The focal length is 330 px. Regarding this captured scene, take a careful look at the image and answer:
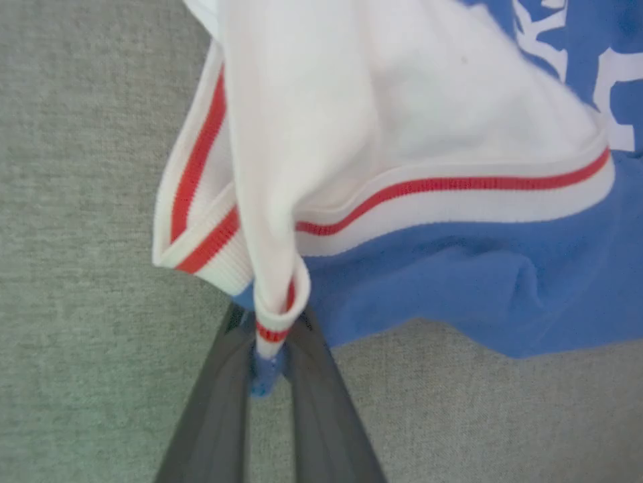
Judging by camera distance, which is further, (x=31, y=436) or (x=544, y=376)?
(x=544, y=376)

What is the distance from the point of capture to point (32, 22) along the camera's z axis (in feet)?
0.258

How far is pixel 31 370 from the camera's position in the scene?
7.9 centimetres

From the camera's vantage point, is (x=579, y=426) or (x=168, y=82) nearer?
(x=168, y=82)

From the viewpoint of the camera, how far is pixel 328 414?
61 mm

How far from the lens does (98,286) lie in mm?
84

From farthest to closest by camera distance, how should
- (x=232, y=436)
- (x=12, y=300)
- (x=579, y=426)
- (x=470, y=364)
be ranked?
(x=579, y=426) > (x=470, y=364) > (x=12, y=300) > (x=232, y=436)

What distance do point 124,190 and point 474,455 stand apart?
0.517 ft

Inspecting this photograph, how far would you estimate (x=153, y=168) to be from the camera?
89mm

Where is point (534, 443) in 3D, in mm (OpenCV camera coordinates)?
(89, 85, 149)

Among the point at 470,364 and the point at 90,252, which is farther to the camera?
the point at 470,364

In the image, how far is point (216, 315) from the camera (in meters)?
0.096

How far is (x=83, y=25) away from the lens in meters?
0.083

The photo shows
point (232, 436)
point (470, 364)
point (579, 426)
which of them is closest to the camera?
point (232, 436)

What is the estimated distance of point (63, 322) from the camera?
0.266ft

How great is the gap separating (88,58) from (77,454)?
0.363ft

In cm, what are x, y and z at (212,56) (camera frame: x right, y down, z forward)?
(-3.2, -5.5, 9.3)

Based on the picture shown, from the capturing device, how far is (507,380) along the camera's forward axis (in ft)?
0.460

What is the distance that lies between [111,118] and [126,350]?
6.5 centimetres

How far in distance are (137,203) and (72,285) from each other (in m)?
0.028

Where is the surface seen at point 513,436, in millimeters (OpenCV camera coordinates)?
(78, 79, 144)

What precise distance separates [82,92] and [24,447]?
9.8 cm

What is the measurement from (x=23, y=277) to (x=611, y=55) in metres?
0.244
